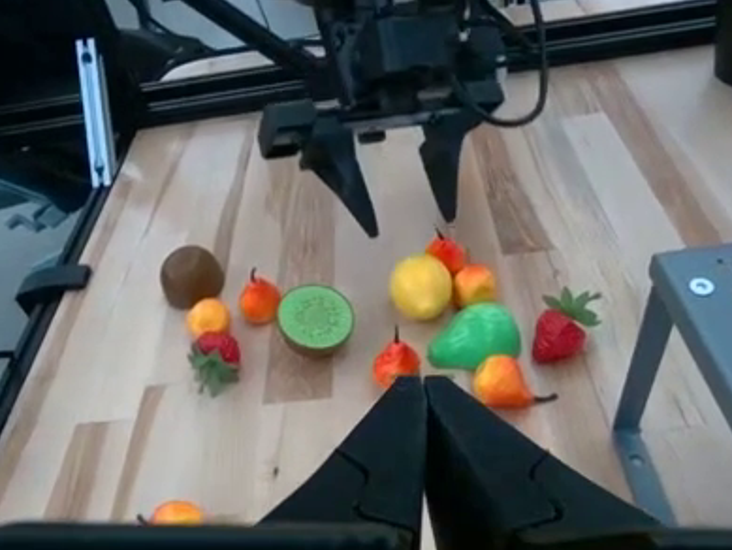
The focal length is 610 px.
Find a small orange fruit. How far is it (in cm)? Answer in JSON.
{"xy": [207, 319], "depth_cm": 43.1}
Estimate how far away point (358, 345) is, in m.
0.427
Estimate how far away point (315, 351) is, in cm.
40.0
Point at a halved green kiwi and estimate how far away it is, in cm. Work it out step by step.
Pixel: (317, 309)
Edge pixels: (277, 320), (352, 320)
Span in the image = 352 − 277 = 75 px
Actual span ≈ 5.0 cm
Distance = focal length × actual span ÷ span in the image = 610 × 5.0 ÷ 75 = 40.7 cm
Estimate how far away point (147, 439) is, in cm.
39.6
